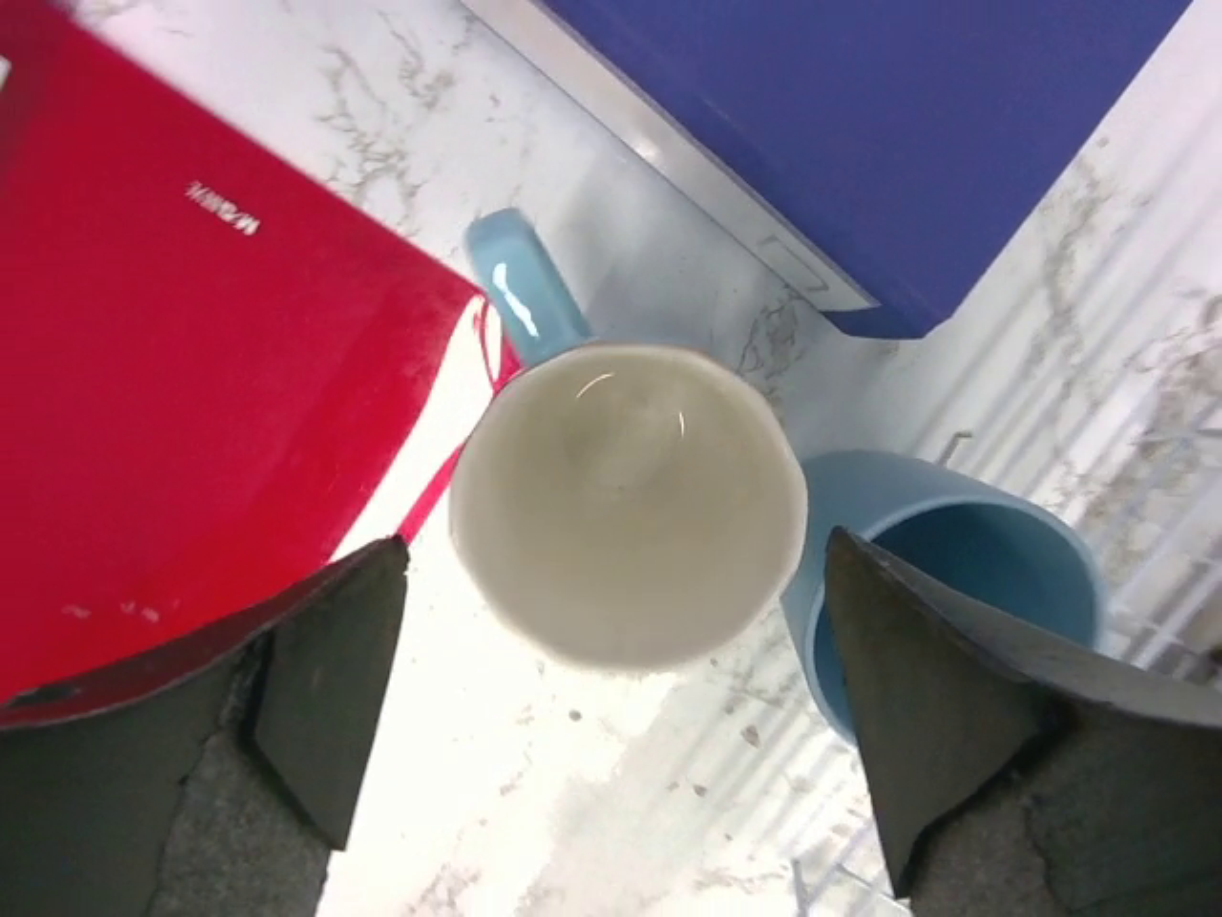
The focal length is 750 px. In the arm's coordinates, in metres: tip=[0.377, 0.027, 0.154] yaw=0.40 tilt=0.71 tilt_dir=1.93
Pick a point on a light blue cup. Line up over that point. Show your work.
Light blue cup: at (961, 530)
Going straight down, the gripper lands at: (606, 453)
Offset right in the image ≈ 0.114 m
Offset up in the image ≈ -0.019 m
Image right, in the arm's axes = (cos(yaw), sin(yaw)) = (cos(0.40), sin(0.40)) = (0.921, 0.389)
Image up, in the arm's axes = (-sin(yaw), cos(yaw)) = (-0.389, 0.921)
Move = offset right · image right + offset up · image up = 0.114 · (0.921, 0.389) + (-0.019) · (-0.389, 0.921) = (0.112, 0.027) m
Target = tip + move = (0.377, 0.027) + (0.112, 0.027) = (0.489, 0.054) m
Length of the move = √(0.112² + 0.027²) = 0.115 m
Lined up to begin with (within 0.02 m)? 0.115 ≥ 0.02, so no
